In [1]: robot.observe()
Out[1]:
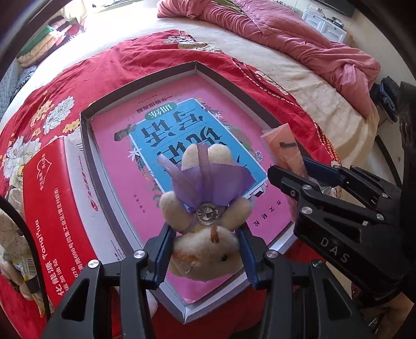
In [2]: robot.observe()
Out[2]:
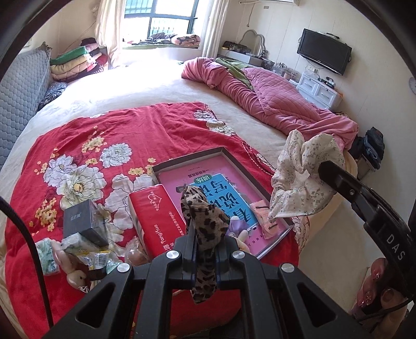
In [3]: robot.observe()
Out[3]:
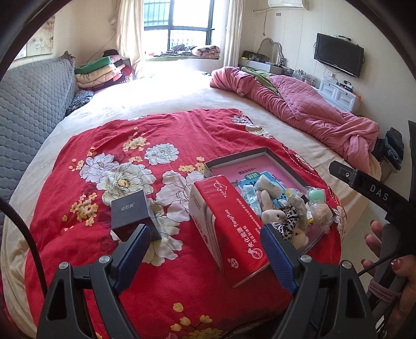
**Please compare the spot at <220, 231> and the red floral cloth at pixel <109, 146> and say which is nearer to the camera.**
the spot at <220, 231>

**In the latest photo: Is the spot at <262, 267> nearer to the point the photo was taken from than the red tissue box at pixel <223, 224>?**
yes

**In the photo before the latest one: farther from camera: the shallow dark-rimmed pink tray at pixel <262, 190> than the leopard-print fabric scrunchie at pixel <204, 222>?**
yes

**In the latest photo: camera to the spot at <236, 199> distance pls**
259 mm

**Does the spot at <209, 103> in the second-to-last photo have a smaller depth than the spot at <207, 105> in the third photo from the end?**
no

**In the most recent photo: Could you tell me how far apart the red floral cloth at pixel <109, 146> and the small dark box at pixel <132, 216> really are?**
377 mm

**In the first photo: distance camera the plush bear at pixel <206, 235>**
92 mm

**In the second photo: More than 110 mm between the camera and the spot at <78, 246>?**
yes

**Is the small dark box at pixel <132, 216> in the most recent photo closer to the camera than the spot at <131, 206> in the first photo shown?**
no

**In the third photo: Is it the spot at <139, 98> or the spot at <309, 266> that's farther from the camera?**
the spot at <139, 98>

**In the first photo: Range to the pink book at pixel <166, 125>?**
204 mm

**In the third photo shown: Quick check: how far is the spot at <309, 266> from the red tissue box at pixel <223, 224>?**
162 mm

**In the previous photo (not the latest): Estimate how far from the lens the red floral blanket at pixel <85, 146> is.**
420 mm

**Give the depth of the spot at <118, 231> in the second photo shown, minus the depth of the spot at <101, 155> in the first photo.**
102 mm

